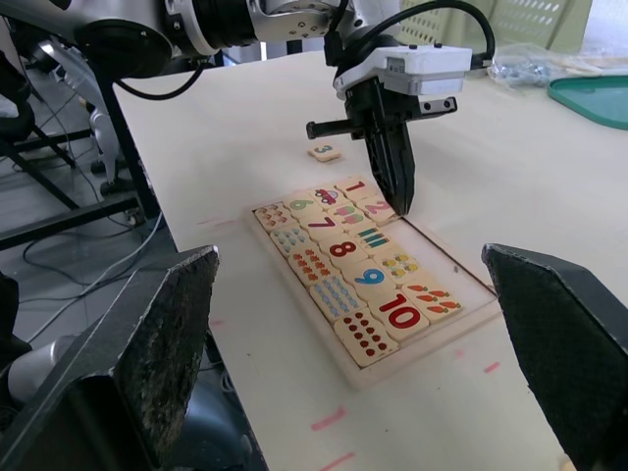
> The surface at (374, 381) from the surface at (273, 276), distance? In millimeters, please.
Measured in 3D, the distance from the surface at (374, 381) to the surface at (273, 276) is 110 millimetres.
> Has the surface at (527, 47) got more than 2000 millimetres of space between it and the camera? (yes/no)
no
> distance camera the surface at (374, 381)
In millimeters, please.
The z-distance from the camera to the surface at (374, 381) is 220 millimetres.
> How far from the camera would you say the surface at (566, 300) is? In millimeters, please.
The camera sees the surface at (566, 300) at a depth of 68 millimetres.
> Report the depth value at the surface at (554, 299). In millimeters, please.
The estimated depth of the surface at (554, 299) from the camera is 71 millimetres.
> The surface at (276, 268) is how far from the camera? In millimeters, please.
The camera is separated from the surface at (276, 268) by 297 millimetres.
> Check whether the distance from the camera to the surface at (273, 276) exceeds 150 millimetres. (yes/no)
yes
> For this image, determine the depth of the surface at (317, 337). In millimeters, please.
The scene depth at the surface at (317, 337) is 246 millimetres.
